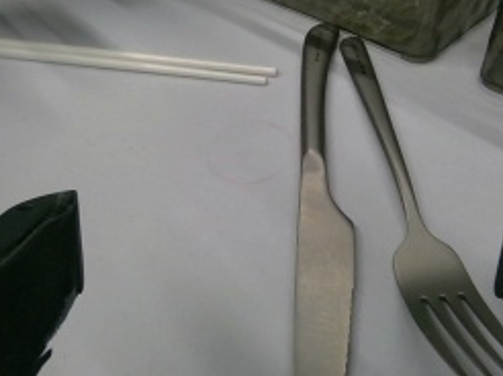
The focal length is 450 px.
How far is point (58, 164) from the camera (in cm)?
21.8
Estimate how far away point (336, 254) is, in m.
0.160
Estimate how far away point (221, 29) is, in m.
0.278
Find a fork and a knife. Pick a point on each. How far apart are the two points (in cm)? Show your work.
Fork: at (442, 299), depth ≈ 14.4 cm
Knife: at (326, 229), depth ≈ 16.7 cm
Offset in the image plane ≈ 3.9 cm
Depth offset = 16.7 - 14.4 = 2.3 cm
Total distance = √(offset in the image plane² + depth offset²) = √(3.9² + 2.3²) = 4.5 cm
